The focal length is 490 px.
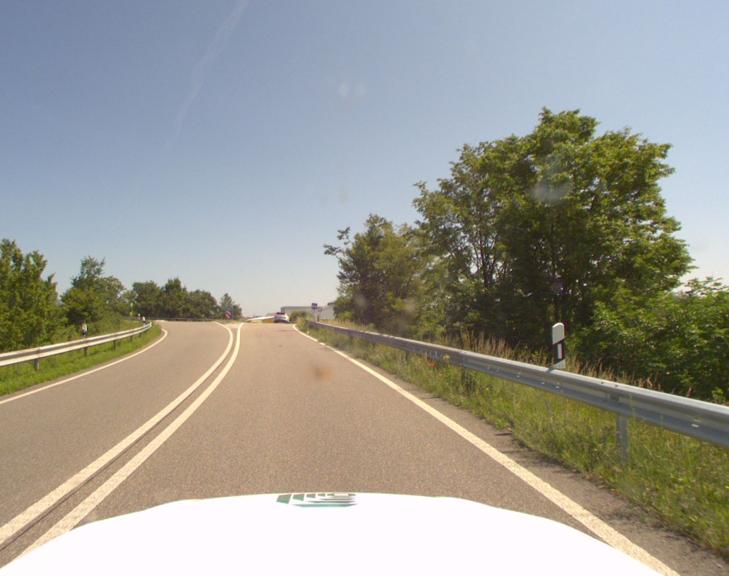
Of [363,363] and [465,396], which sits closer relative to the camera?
[465,396]

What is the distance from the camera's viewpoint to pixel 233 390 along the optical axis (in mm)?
9278

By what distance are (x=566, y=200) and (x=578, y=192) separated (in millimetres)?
1273

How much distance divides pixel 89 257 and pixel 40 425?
30.3m

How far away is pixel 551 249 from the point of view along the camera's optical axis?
1570cm

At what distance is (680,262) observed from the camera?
12837 millimetres

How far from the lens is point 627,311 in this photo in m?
11.6

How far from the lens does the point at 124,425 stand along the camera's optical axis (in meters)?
6.40

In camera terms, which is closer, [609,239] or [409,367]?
[409,367]

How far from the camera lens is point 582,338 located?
12276 millimetres

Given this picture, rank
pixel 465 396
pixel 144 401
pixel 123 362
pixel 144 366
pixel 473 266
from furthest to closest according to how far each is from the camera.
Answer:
1. pixel 473 266
2. pixel 123 362
3. pixel 144 366
4. pixel 144 401
5. pixel 465 396

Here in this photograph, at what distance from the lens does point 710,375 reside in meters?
9.00

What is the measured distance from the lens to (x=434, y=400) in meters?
8.05

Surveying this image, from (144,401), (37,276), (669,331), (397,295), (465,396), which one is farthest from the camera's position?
(397,295)

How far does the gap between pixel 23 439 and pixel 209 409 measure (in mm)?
2592

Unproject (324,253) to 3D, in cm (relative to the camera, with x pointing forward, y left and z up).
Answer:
(3693, 322, 256)

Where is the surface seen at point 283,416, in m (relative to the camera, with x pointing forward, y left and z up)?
(7.06, 1.23, -1.89)

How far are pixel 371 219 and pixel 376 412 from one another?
29820mm

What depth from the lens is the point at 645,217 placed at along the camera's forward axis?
14656 millimetres

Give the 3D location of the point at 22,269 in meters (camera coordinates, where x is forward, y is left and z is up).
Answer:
(17.92, 13.64, 0.73)

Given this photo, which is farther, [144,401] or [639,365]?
[639,365]

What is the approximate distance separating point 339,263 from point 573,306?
24.5 meters

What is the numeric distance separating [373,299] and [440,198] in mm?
17069
